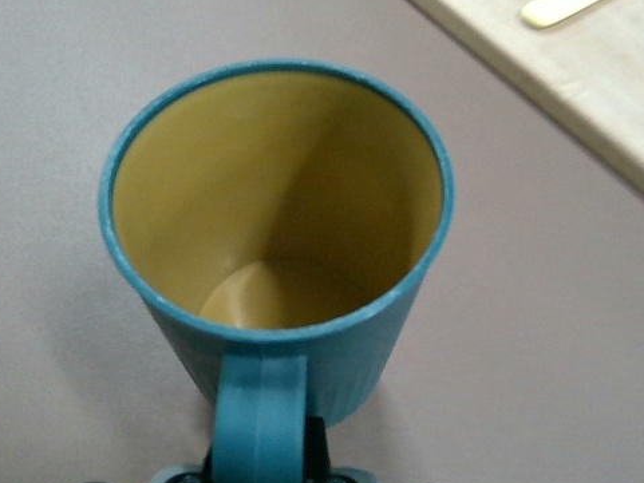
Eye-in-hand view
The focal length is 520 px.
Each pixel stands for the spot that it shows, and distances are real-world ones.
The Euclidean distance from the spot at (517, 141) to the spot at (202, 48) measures 20 centimeters.
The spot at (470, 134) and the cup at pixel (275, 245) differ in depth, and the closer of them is the cup at pixel (275, 245).
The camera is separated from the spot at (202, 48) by 33 centimeters.
